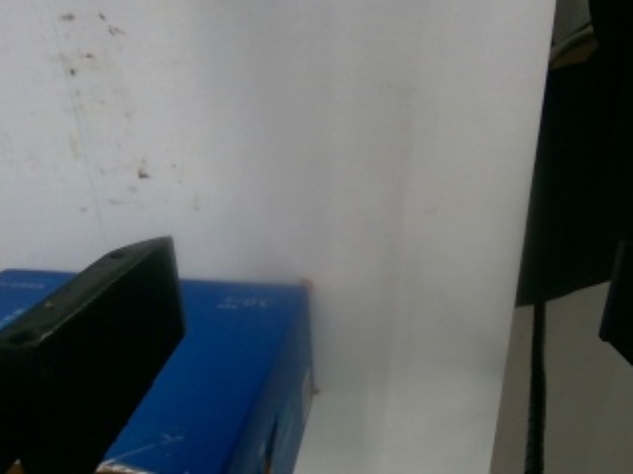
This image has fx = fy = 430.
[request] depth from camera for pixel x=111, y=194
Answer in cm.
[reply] It's roughly 31.4 cm from the lens.
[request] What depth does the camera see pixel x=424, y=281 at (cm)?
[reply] I'd say 29.4 cm.
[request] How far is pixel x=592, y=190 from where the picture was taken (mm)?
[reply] I'd say 331 mm.
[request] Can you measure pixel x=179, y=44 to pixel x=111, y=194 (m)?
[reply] Around 0.116 m, point to point.
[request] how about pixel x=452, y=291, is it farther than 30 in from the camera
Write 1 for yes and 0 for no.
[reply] 0
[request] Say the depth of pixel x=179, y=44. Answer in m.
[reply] Pixel x=179, y=44 sits about 0.269 m away.
